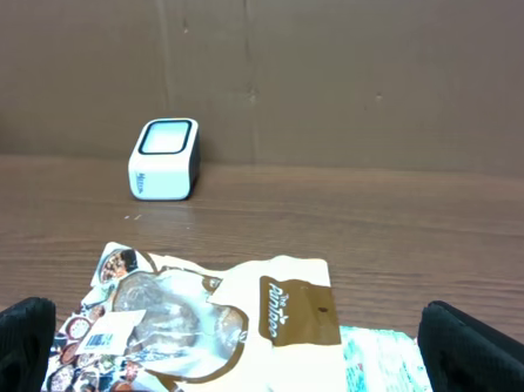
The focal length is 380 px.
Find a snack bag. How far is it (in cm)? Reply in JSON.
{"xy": [186, 328], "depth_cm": 30.8}
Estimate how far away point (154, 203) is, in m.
0.552
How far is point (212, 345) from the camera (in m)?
0.293
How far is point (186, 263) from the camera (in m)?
0.389
